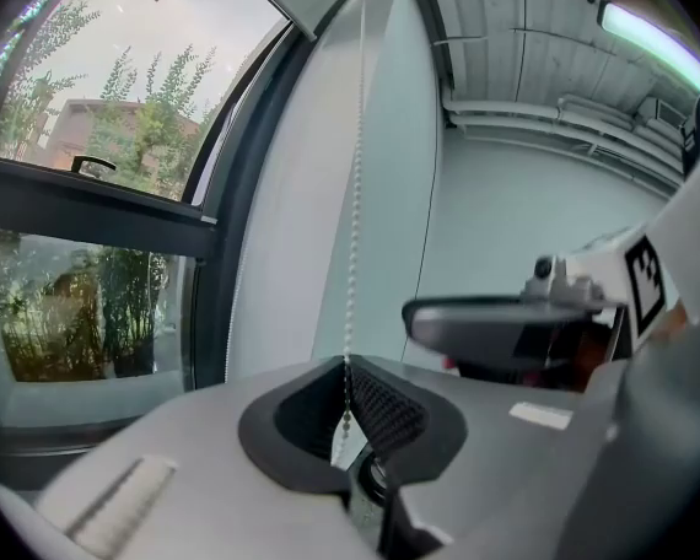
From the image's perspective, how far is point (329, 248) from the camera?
0.23 m

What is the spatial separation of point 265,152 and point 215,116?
265 millimetres

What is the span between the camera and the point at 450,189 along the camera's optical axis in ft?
4.66

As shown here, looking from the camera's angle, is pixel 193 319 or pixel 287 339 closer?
pixel 287 339

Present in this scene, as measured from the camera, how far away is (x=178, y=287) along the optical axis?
1.286ft

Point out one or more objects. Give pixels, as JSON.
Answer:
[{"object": "bead chain", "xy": [354, 238]}]

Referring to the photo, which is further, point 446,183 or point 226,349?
point 446,183

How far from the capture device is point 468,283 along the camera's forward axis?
129.7 cm

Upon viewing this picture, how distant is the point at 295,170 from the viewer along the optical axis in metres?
0.28

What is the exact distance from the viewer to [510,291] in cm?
114.3

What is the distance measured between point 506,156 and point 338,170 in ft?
6.65

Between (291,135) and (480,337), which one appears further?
(291,135)

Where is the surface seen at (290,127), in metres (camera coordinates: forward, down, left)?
(0.294, -0.308, 0.120)

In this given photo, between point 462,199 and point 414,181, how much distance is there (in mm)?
1179

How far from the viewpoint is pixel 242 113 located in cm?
26.9

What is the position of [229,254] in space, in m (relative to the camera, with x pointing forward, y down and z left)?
(0.322, -0.047, 0.237)

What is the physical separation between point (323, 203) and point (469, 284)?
143.1 cm

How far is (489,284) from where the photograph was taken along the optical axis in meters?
1.22
